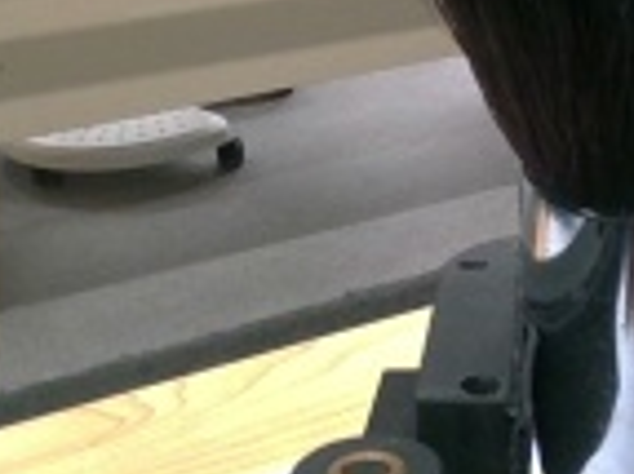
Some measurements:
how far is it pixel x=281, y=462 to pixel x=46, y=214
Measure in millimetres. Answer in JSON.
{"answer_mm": 1622}
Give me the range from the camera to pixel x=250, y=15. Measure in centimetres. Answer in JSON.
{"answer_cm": 138.0}
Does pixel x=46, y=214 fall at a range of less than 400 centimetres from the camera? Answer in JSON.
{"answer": true}
